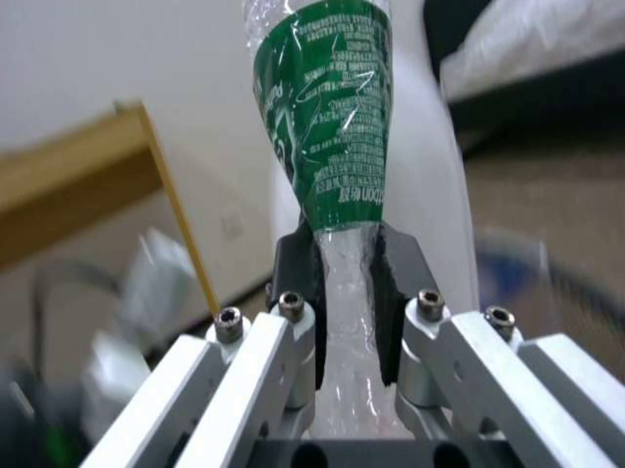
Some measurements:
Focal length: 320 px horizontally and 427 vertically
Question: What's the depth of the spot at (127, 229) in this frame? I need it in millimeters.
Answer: Its depth is about 1432 millimeters.

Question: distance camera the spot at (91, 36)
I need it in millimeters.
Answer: Maybe 1286 millimeters.

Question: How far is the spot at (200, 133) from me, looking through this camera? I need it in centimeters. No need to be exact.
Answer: Looks like 149 centimeters.

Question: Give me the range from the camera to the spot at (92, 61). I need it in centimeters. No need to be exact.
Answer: It's 130 centimeters away.

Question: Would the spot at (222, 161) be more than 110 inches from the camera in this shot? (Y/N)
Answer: N

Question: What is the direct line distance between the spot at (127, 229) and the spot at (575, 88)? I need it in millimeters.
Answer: Around 2028 millimeters, point to point.

